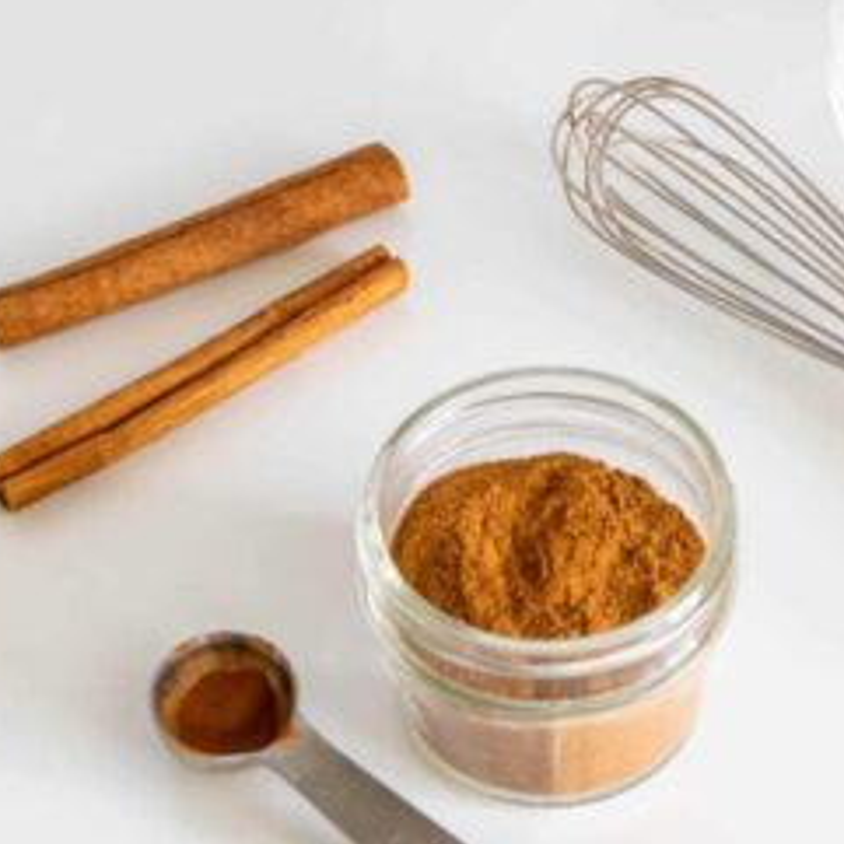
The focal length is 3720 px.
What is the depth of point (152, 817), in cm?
69.3
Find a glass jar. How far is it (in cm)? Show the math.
Position in the image: (569, 677)
Edges: (551, 369), (551, 800)
Apparent size = 800 - 369 = 431 px
Physical size ≈ 7.9 cm
Distance = focal length × physical size / apparent size = 3720 × 7.9 / 431 = 68.2 cm
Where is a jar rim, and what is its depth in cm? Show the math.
Position in the image: (555, 646)
Edges: (358, 544), (733, 530)
Apparent size = √((733 - 358)² + (544 - 530)²) = 375 px
Physical size ≈ 6.8 cm
Distance = focal length × physical size / apparent size = 3720 × 6.8 / 375 = 67.5 cm
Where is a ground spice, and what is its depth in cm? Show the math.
Position in the image: (544, 548)
Edges: (393, 541), (702, 551)
Apparent size = √((702 - 393)² + (551 - 541)²) = 309 px
Physical size ≈ 5.7 cm
Distance = focal length × physical size / apparent size = 3720 × 5.7 / 309 = 68.6 cm
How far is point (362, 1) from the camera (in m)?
0.867
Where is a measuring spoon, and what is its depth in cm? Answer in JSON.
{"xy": [393, 835], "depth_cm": 68.1}
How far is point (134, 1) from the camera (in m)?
0.866
